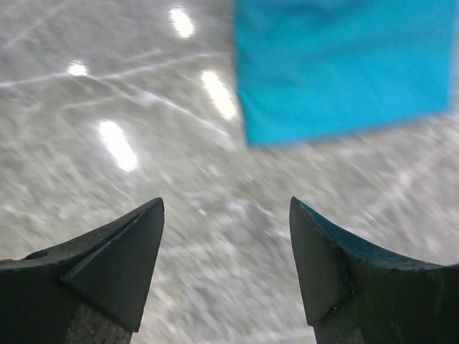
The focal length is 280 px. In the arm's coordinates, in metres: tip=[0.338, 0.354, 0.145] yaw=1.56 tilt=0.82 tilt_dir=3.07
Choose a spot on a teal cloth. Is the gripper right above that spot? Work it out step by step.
Teal cloth: at (327, 68)
Going straight down, the gripper lands at: (223, 182)
Error right in the image ≈ 0.099 m
Error up in the image ≈ 0.109 m
Image right, in the arm's axes = (cos(yaw), sin(yaw)) = (cos(1.56), sin(1.56)) = (0.011, 1.000)
Image up, in the arm's axes = (-sin(yaw), cos(yaw)) = (-1.000, 0.011)
Move = error right * image right + error up * image up = 0.099 * (0.011, 1.000) + 0.109 * (-1.000, 0.011) = (-0.108, 0.100) m
New position = tip + move = (0.338, 0.354) + (-0.108, 0.100) = (0.230, 0.454) m
Length of the move = sqrt((-0.108)^2 + 0.100^2) = 0.147 m
Lined up (within 0.02 m)? 0.147 >= 0.02, so no
